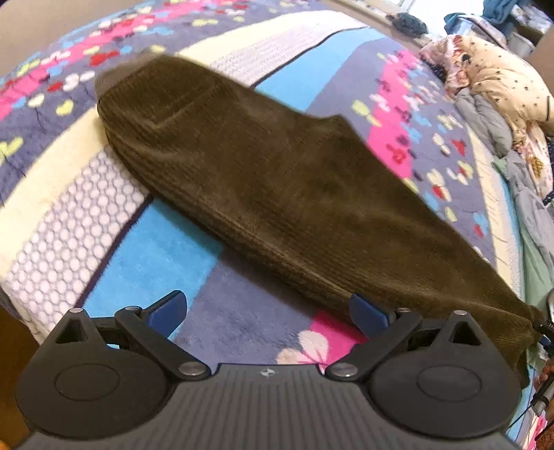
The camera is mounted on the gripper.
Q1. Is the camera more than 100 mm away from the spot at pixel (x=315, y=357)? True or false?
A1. true

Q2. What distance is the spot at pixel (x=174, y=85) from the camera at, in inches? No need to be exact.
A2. 11 in

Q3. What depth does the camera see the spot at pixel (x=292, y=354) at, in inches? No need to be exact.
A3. 9 in

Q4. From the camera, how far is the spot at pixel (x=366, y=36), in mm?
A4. 875 mm

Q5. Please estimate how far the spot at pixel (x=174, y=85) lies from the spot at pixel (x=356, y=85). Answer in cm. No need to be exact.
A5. 46 cm

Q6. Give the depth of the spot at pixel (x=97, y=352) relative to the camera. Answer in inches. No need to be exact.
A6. 2 in

